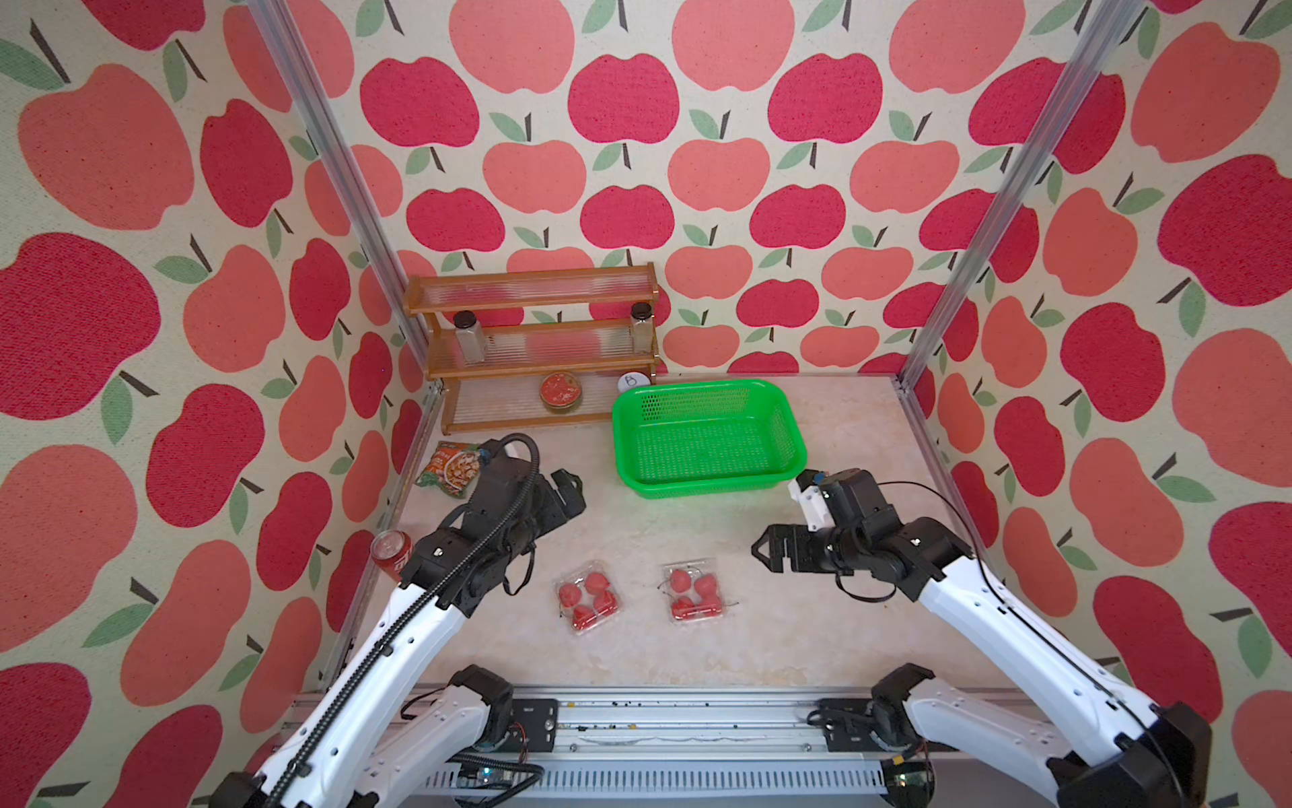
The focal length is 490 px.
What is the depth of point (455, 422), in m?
1.148
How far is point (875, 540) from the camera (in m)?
0.584
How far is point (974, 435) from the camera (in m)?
0.988
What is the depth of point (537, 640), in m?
0.841
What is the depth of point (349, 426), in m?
0.906
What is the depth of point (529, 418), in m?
1.147
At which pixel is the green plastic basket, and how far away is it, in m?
(673, 440), 1.110 m
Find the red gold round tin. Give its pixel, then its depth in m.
(560, 390), 1.148 m
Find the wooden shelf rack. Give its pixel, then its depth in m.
(515, 349), 1.168 m
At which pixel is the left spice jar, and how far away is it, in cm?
(470, 335), 98.9 cm
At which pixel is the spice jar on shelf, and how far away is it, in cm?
(642, 330), 101.8 cm
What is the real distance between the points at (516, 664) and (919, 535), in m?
0.652
